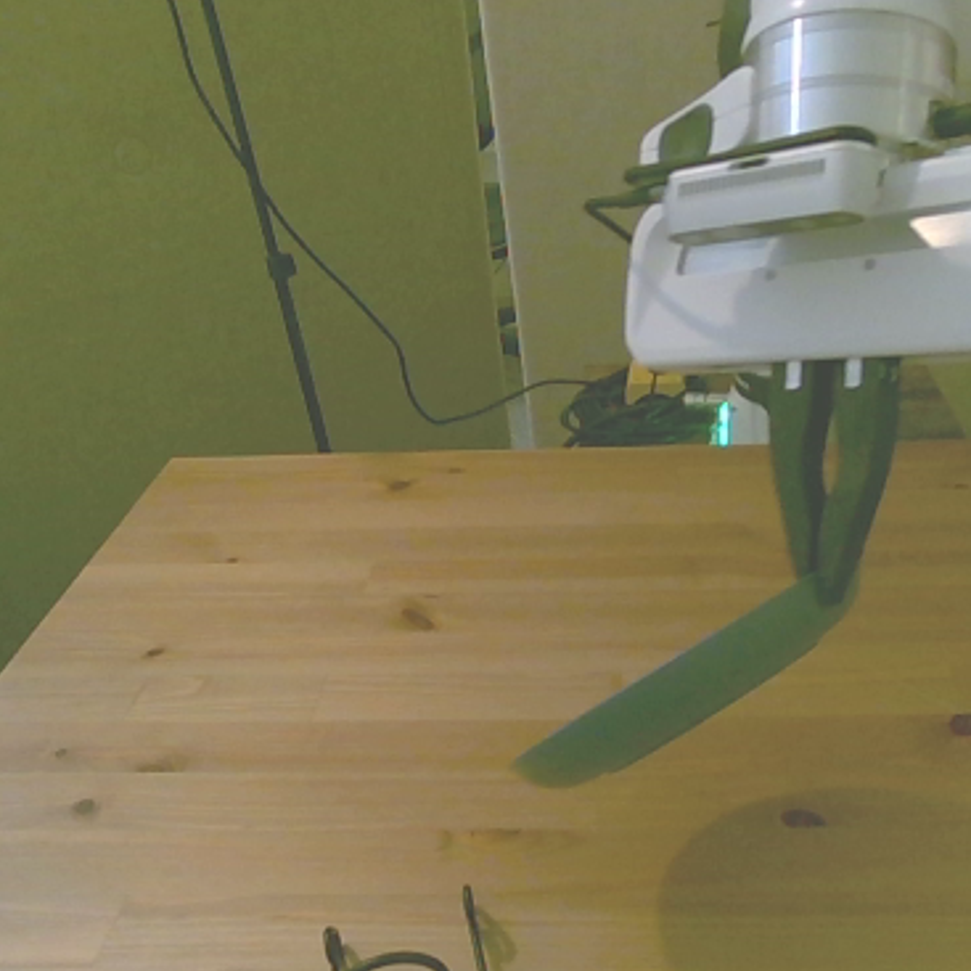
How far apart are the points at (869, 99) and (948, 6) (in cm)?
5.8
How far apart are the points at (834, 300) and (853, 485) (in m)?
0.074
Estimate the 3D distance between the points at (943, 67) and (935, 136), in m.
0.027
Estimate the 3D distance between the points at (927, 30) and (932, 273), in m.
0.093
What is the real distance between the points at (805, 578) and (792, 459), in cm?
5.0
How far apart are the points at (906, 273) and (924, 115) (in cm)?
6.0
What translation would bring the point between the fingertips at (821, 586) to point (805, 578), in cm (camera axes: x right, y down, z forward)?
-0.8, -0.4, -0.7
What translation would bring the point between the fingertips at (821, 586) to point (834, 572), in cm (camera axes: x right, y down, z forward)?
0.3, -0.6, -1.3
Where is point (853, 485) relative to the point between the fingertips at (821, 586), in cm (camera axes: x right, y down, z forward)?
0.9, -4.2, -1.8
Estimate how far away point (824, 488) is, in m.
0.420
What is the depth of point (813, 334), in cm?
41.5
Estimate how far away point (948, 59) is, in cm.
39.7
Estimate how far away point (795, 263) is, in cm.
42.1
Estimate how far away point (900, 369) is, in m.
0.419
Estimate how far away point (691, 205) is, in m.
0.443
